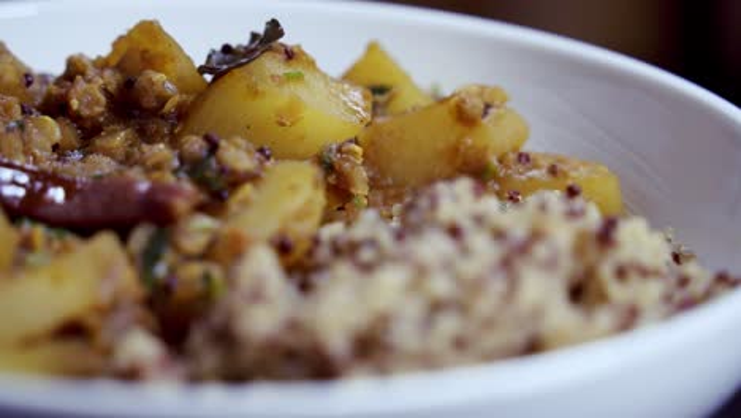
Report the depth value at the diced potato near x=281, y=105.
The estimated depth of the diced potato near x=281, y=105 from the camera is 0.295 meters.
Report the depth value at the green herb leaf near x=241, y=51.
The estimated depth of the green herb leaf near x=241, y=51 from the camera is 0.313 meters.
Report the depth value at the cooked quinoa near x=444, y=288.
The estimated depth of the cooked quinoa near x=444, y=288 from the camera is 0.223 meters.
Report the depth value at the point at x=315, y=144.
The estimated depth of the point at x=315, y=144 from the camera is 0.298 meters.
Report the depth value at the point at x=591, y=91.
The estimated depth of the point at x=591, y=91 from the camera is 0.356 meters.
Report the depth value at the point at x=406, y=152.
The estimated depth of the point at x=406, y=152 from the camera is 0.296 meters.
i need the depth for the point at x=428, y=34
The distance from the camera to the point at x=428, y=34 comes out to 0.390 meters.
